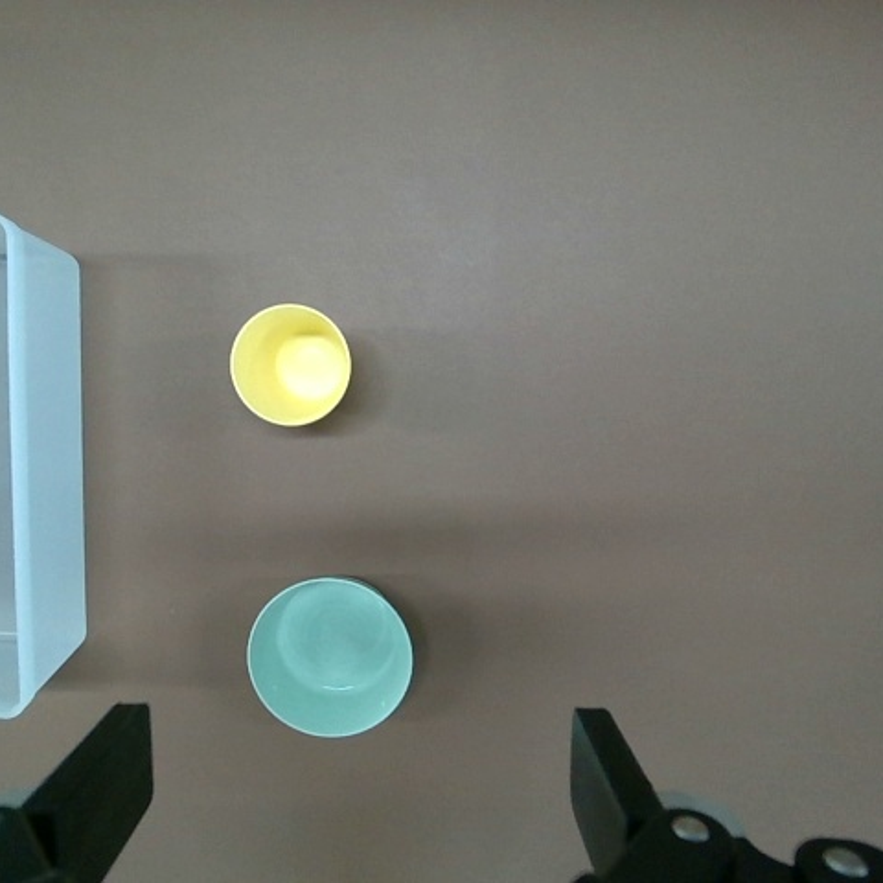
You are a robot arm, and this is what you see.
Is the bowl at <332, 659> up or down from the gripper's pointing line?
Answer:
down
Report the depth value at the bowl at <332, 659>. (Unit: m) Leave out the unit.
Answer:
0.561
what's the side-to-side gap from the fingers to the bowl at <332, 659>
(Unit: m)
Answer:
0.052 left
